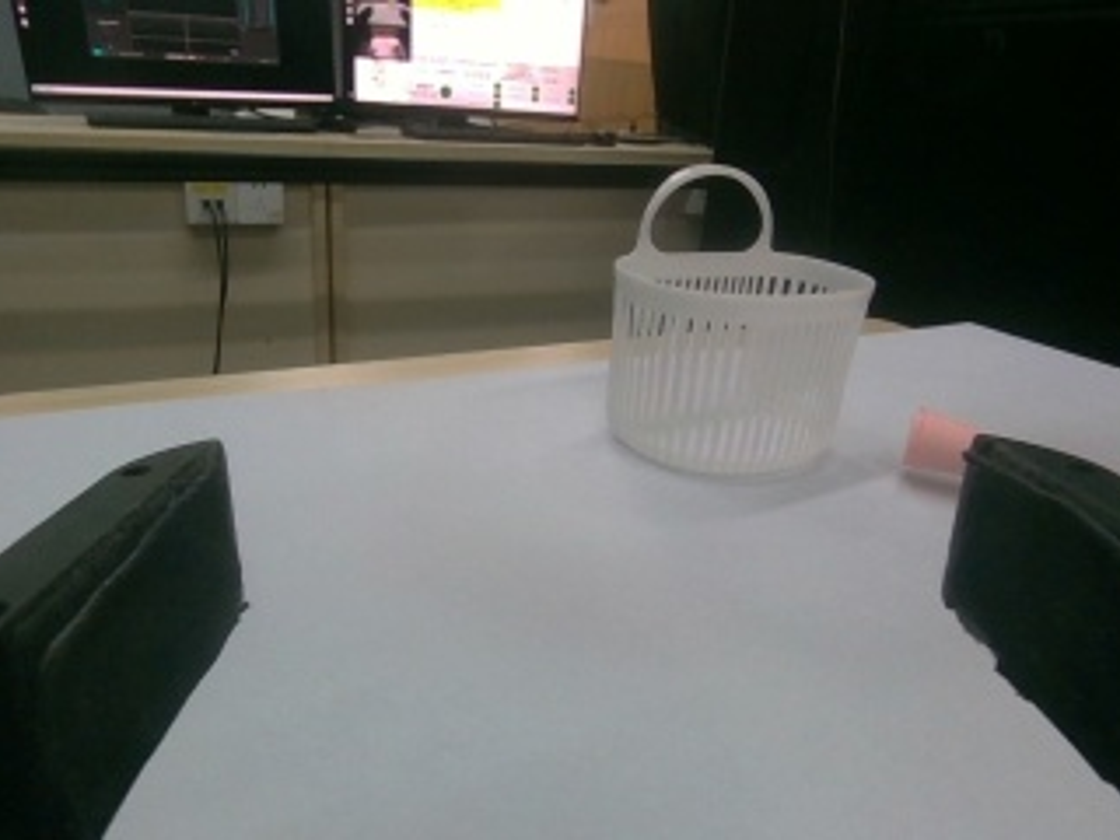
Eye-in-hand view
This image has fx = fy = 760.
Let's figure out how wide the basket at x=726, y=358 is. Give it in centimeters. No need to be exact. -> 12 centimeters
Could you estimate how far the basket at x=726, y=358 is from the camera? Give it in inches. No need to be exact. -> 14 inches
